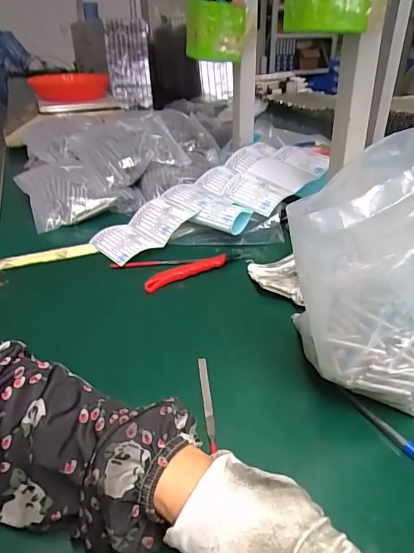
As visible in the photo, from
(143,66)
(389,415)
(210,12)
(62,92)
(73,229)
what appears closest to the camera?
(389,415)

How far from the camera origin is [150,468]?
0.255 metres

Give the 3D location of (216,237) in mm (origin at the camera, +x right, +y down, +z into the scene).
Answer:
(15, -60, 635)

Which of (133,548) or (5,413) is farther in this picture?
(5,413)

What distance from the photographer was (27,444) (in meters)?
0.277

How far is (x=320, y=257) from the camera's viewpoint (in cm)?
26.7

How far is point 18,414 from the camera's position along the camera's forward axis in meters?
0.286

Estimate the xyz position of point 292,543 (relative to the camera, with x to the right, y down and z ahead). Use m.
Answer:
(0.044, 0.136, 0.214)

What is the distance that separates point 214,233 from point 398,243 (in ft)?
1.242

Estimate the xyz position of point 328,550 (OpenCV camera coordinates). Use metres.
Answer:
(0.064, 0.143, 0.219)

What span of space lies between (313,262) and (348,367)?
0.422 feet

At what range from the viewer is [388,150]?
31.6 centimetres

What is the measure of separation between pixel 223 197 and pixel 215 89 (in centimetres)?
139.4

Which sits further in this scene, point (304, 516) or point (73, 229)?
point (73, 229)

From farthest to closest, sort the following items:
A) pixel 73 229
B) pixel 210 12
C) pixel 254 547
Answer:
pixel 73 229 → pixel 210 12 → pixel 254 547

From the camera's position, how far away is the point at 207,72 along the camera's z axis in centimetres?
181.6

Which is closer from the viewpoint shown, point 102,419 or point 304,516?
point 304,516

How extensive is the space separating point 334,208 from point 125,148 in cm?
59.9

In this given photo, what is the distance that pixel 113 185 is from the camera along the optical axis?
2.438 feet

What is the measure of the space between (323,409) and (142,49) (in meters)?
1.746

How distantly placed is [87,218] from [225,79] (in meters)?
1.369

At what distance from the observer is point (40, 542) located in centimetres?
28.4

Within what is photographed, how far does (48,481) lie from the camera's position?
0.899 ft
